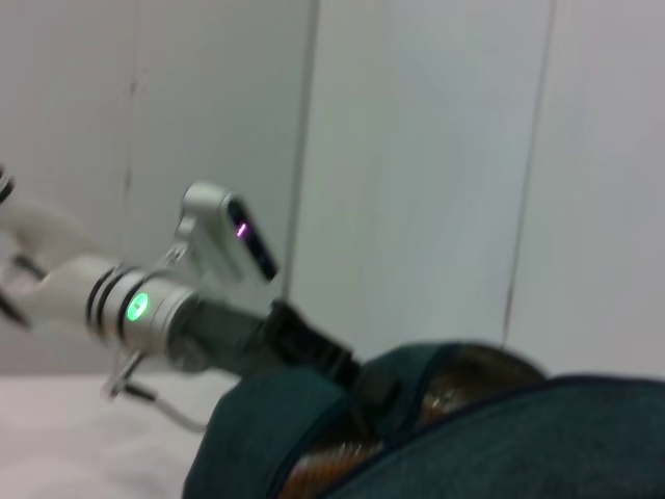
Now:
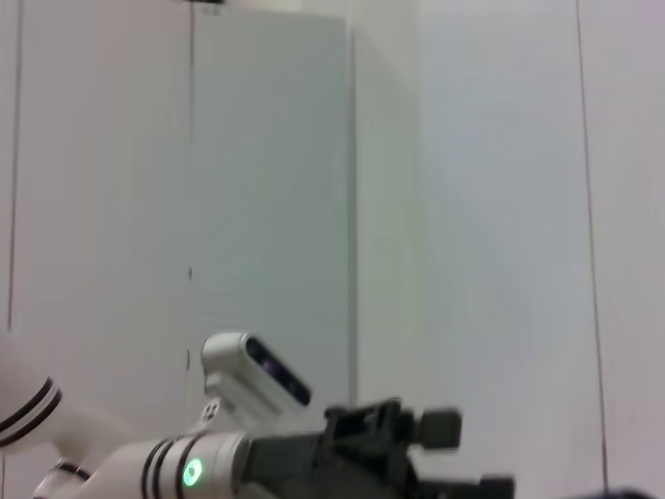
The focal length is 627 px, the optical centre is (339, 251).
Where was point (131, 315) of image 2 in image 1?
[64, 126]
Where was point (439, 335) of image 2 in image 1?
[376, 175]
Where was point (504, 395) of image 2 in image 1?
[429, 235]
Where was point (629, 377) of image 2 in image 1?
[542, 226]
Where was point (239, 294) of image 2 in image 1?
[180, 116]
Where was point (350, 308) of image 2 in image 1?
[294, 143]
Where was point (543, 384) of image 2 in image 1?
[465, 227]
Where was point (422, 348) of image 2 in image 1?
[359, 188]
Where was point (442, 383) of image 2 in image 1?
[373, 221]
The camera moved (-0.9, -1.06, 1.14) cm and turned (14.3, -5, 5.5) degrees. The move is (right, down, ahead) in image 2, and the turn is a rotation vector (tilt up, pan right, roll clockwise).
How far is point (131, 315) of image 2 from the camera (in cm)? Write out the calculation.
In image 1: (64, 126)
Lens distortion: small
Corrected for the turn = (64, 126) rotated by (-14.3, 5, -5.5) degrees = (127, 309)
Shift in y = 309 - 315 = -6 px, too small to triangulate
Depth ≈ 143.4 cm
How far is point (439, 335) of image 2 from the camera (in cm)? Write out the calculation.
In image 1: (376, 175)
Lens distortion: small
Corrected for the turn = (376, 175) rotated by (-14.3, 5, -5.5) degrees = (432, 326)
Shift in y = 326 - 335 = -9 px, too small to triangulate
Depth ≈ 99.5 cm
